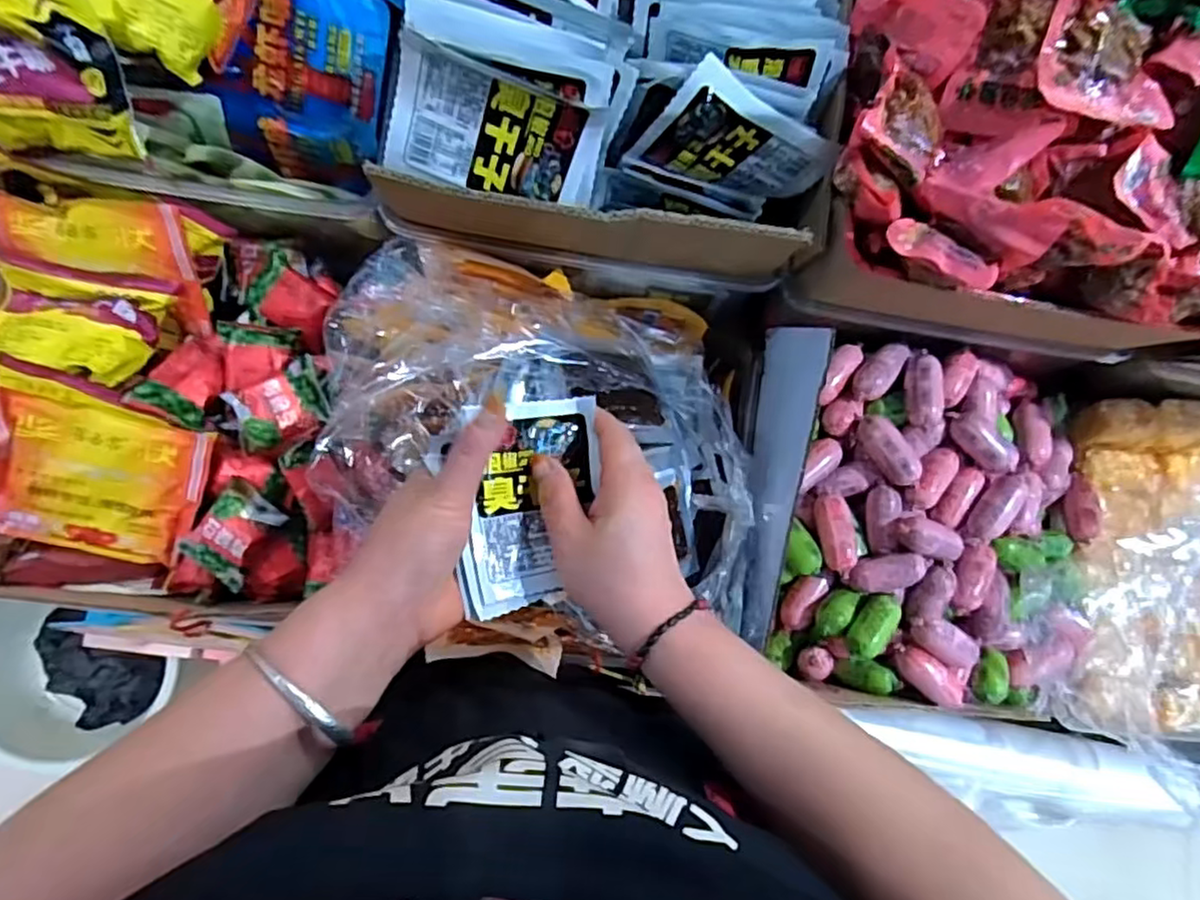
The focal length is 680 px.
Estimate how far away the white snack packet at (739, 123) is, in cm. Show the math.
Edges: (677, 91), (809, 189)
Actual span ≈ 10.7 cm
Span in the image = √((809 - 677)² + (189 - 91)²) = 164 px
Depth = focal length · actual span / span in the image = 680 · 10.7 / 164 = 44.4 cm
